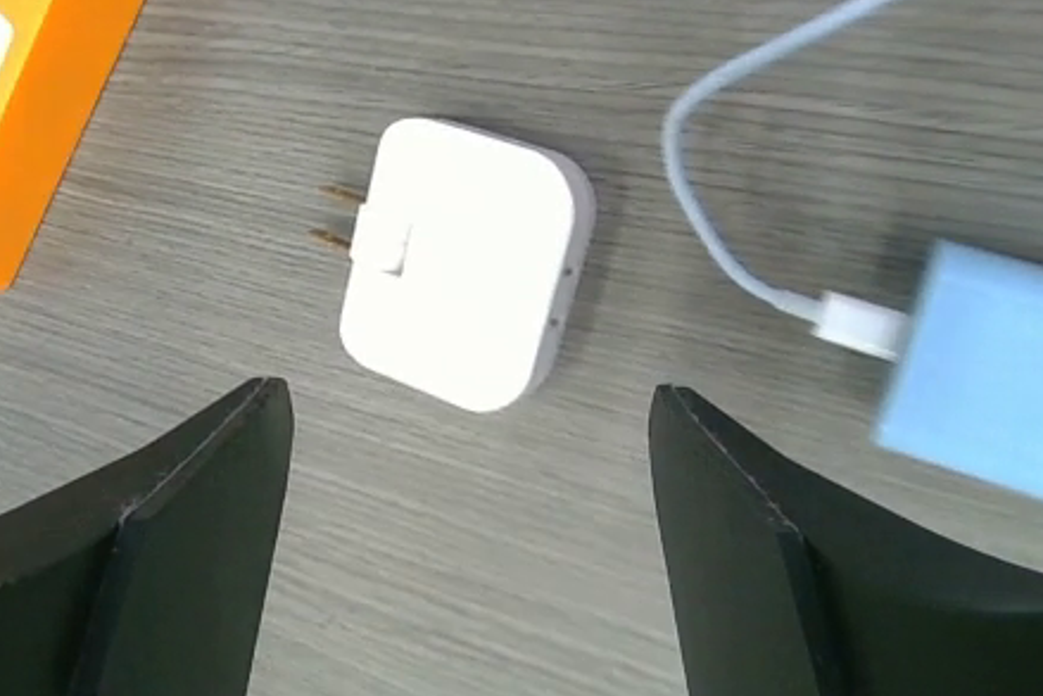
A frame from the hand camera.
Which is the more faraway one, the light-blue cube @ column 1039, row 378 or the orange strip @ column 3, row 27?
the orange strip
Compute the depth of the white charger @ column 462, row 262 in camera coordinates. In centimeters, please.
around 22.2cm
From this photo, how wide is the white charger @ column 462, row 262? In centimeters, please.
around 5.8cm
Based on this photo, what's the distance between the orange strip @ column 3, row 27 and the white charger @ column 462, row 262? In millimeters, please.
around 147mm
